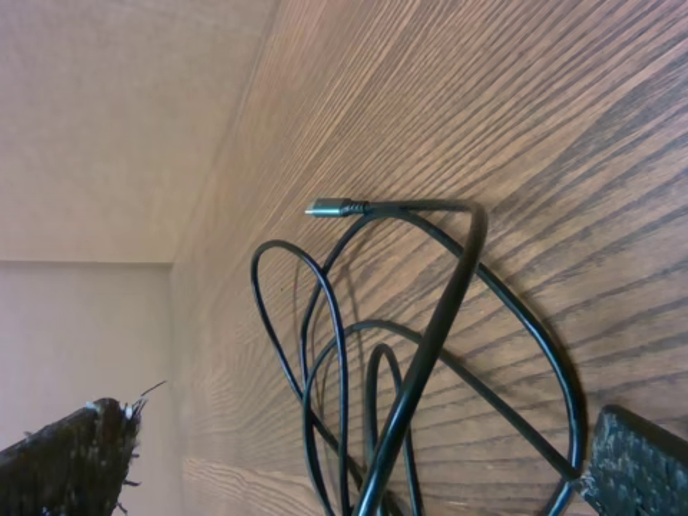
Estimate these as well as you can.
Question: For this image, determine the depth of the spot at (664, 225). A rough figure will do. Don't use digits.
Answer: one hundred nineteen millimetres

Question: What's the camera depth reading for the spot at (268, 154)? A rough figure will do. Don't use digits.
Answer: four hundred seventeen millimetres

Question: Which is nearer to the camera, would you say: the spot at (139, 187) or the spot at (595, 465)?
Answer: the spot at (595, 465)

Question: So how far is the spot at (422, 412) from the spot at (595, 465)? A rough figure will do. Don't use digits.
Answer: one hundred thirty-two millimetres

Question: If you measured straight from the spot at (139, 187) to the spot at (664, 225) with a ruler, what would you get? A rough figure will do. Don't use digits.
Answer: six hundred seventy-one millimetres

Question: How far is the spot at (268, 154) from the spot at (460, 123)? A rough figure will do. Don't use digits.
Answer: two hundred fifty-six millimetres

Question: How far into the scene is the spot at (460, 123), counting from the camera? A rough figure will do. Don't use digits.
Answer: one hundred ninety-one millimetres

